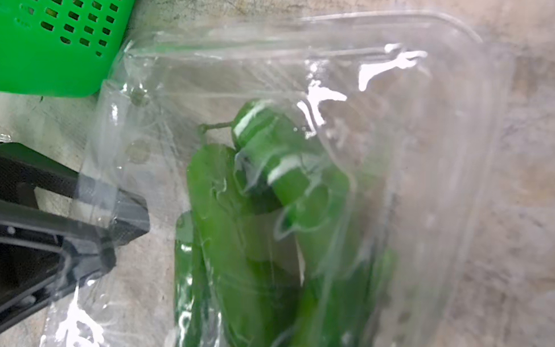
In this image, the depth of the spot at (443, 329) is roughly 13 cm.
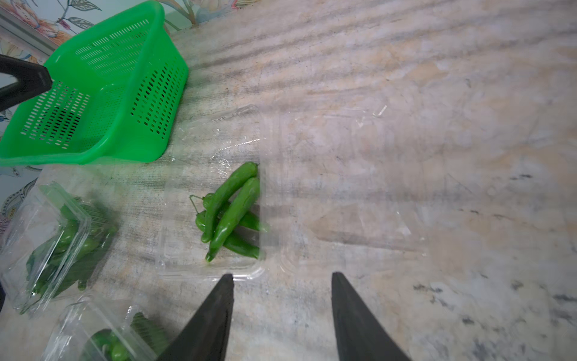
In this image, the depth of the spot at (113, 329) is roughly 20 cm.
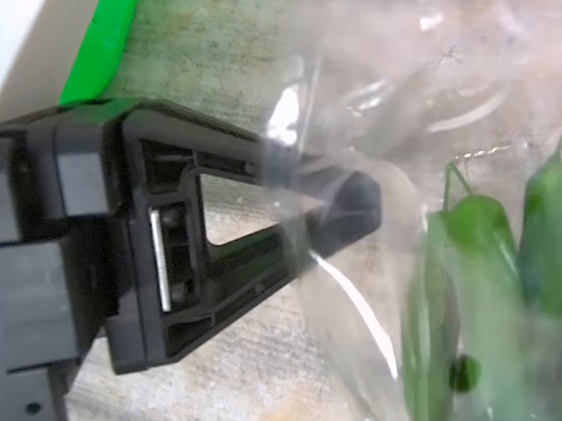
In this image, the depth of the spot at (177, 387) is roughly 25 cm.
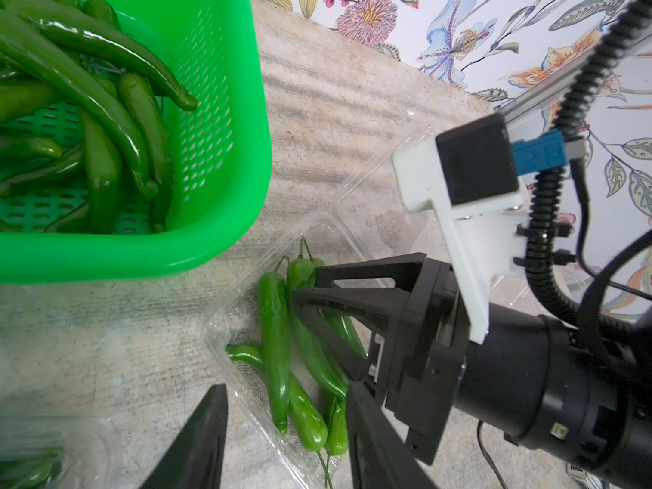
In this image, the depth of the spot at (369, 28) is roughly 43 cm.
